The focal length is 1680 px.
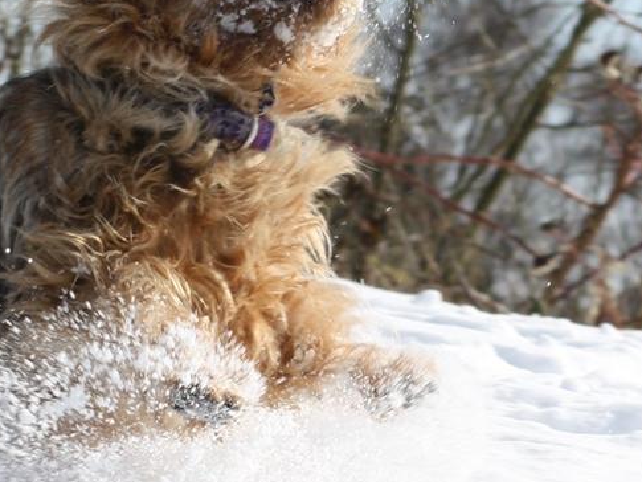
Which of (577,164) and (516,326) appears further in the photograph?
(577,164)

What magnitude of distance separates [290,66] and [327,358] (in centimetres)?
69

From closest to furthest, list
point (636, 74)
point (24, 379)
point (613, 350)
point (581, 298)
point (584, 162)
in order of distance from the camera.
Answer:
point (24, 379)
point (613, 350)
point (636, 74)
point (581, 298)
point (584, 162)

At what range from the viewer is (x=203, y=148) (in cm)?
385

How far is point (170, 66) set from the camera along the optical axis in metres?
3.83

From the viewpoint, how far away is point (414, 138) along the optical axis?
10577mm

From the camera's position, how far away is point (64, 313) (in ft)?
12.2

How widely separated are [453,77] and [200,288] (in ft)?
20.6

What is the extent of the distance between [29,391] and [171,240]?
0.46m

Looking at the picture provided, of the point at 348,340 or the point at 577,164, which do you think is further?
the point at 577,164

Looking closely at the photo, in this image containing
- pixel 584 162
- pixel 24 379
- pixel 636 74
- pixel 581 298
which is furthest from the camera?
pixel 584 162

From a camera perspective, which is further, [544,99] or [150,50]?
[544,99]

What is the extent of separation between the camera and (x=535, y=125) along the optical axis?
29.0 feet

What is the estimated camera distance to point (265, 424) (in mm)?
3719

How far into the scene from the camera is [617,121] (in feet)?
26.5

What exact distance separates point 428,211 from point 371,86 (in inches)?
225

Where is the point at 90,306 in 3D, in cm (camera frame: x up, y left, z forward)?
(-14, 51, 369)

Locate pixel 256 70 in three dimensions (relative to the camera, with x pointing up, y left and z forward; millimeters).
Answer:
(395, 150, 3902)

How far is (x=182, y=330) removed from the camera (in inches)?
143

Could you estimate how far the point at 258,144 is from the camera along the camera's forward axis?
3954 millimetres

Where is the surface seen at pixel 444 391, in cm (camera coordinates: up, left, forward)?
(-36, -30, 413)

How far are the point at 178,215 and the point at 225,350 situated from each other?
12.8 inches

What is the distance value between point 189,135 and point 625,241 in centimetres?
639
